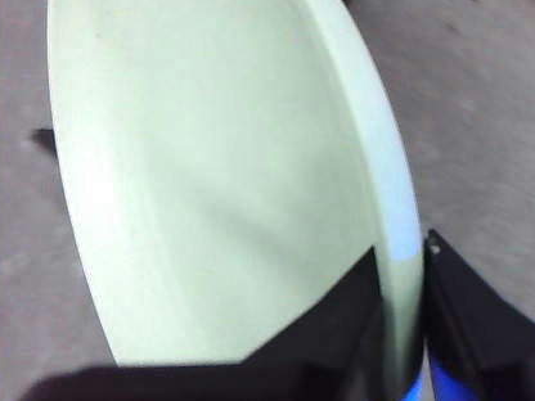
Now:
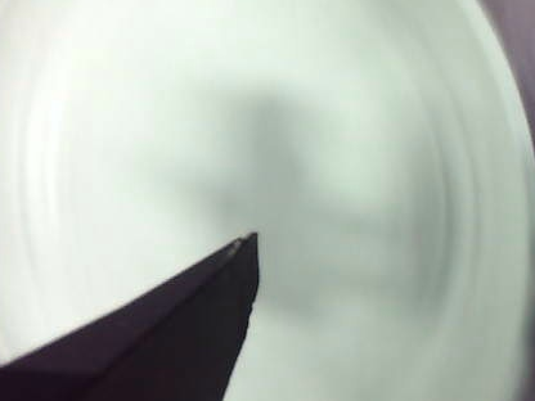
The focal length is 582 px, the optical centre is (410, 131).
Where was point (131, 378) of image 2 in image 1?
on the gripper
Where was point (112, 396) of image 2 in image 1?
on the gripper
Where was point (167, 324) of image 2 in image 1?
on the gripper
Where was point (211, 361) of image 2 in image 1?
on the gripper
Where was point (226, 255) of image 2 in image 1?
on the gripper
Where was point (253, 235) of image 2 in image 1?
on the gripper
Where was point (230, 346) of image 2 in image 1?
on the gripper
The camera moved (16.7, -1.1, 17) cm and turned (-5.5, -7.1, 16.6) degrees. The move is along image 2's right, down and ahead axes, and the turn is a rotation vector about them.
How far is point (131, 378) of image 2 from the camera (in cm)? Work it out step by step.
Match in image 1: it moves with the camera, so can't triangulate
Depth by eye ≈ 8.2 cm
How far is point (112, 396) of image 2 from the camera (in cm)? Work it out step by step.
Match in image 1: it moves with the camera, so can't triangulate
Depth by eye ≈ 7.8 cm
